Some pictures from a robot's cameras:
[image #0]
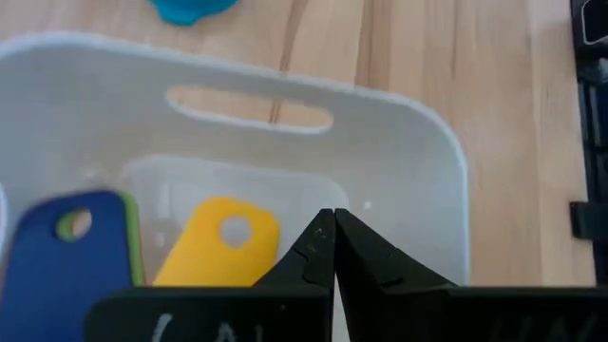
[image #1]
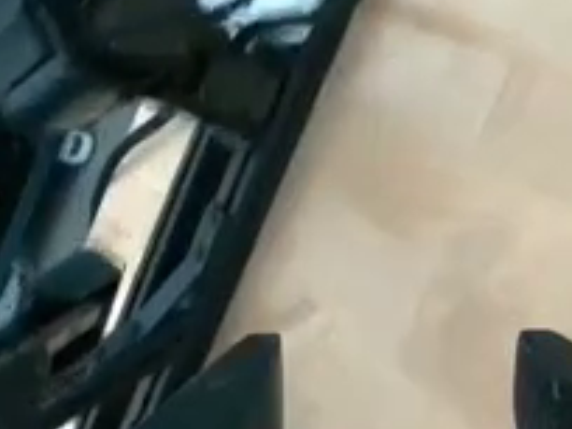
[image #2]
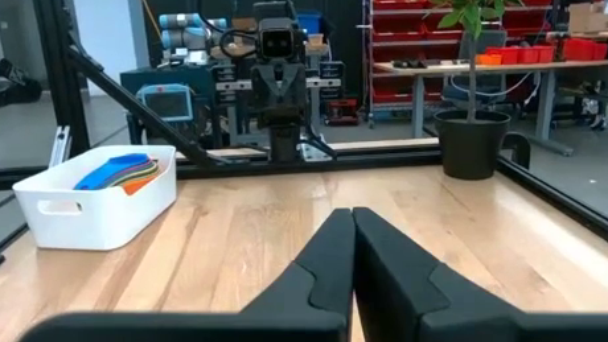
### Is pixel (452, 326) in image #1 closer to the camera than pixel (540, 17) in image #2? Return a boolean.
true

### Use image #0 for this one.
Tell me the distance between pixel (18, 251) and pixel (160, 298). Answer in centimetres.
13.5cm

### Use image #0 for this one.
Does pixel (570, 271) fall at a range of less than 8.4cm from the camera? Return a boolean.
false

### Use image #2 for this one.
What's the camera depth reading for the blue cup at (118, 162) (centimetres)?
58.9cm

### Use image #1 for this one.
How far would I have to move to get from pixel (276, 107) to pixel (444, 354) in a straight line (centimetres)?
16.9cm

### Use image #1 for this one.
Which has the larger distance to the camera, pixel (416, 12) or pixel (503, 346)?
pixel (416, 12)

